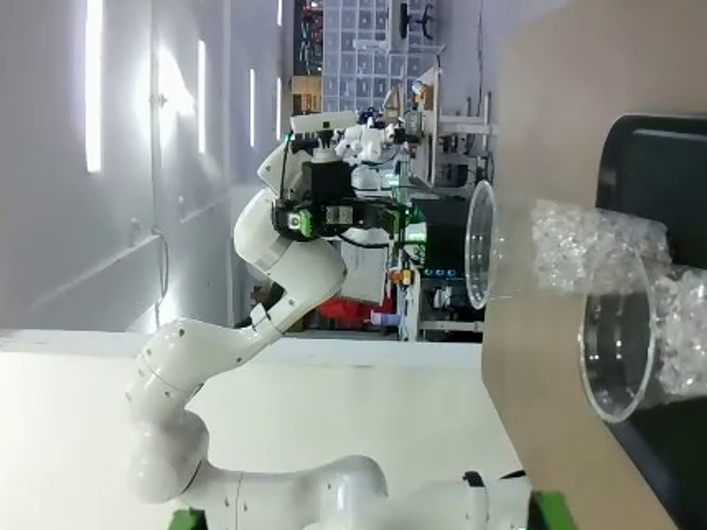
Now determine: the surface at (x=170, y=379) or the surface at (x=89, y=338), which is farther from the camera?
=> surface at (x=89, y=338)
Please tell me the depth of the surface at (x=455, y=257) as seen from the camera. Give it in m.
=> 2.98
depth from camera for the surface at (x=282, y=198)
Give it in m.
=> 0.75
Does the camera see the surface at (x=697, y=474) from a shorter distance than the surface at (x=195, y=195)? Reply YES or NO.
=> YES
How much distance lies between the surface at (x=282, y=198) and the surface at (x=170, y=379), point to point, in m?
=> 0.30
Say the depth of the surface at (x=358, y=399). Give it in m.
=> 1.94
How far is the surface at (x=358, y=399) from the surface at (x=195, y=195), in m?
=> 3.81
